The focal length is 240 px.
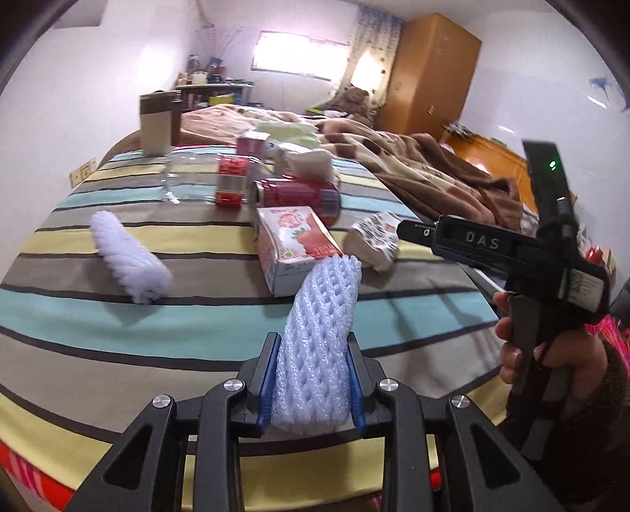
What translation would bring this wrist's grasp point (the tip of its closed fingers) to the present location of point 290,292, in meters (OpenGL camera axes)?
(-0.016, 0.023, -0.049)

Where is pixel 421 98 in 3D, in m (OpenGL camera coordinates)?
(0.970, 1.585, -1.562)

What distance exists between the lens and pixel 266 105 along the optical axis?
220.4 cm

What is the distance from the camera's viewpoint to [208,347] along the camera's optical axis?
0.450 ft

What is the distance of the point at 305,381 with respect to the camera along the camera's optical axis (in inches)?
3.65

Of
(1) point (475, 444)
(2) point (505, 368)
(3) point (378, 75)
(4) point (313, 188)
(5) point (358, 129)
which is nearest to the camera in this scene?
(1) point (475, 444)

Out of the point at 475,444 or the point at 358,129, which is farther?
the point at 358,129

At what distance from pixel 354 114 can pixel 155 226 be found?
2669 millimetres

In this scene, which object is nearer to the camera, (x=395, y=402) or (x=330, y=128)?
(x=395, y=402)

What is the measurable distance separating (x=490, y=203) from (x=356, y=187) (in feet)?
2.63

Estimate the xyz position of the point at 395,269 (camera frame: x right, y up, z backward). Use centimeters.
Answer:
(8.6, 0.6, -24.1)

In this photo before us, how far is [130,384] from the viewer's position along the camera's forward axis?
0.10 m

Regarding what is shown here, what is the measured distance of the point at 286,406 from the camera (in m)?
0.09

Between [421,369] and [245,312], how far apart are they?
136 mm

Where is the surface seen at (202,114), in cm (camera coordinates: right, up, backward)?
(-49.1, 71.9, -81.8)

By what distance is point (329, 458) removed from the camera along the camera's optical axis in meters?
0.10

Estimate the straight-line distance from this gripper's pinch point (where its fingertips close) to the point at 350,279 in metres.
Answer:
0.04

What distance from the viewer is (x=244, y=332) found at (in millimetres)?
153

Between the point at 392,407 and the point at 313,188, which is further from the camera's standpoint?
the point at 313,188

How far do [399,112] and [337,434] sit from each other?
252.3 centimetres

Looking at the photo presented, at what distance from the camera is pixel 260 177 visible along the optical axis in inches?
9.69

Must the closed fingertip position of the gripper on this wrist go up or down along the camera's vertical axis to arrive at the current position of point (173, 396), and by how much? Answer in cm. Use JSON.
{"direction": "down", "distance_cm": 3.3}

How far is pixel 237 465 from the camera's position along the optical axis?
4.8cm

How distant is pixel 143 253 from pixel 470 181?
4.248 feet

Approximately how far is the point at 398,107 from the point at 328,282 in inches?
98.83

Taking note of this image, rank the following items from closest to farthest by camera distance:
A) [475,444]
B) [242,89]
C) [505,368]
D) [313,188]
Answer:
[475,444] < [505,368] < [313,188] < [242,89]

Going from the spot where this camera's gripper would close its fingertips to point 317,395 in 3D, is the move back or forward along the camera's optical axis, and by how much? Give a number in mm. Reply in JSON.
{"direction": "back", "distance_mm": 43}
